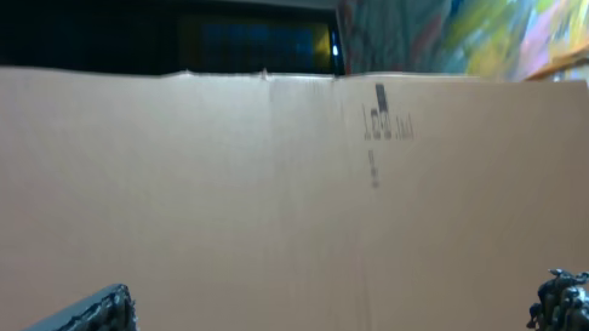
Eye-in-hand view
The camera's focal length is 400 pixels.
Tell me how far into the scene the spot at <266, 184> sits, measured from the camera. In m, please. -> 0.712 meters
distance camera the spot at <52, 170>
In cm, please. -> 65.2 centimeters
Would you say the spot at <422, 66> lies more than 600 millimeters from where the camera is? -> yep
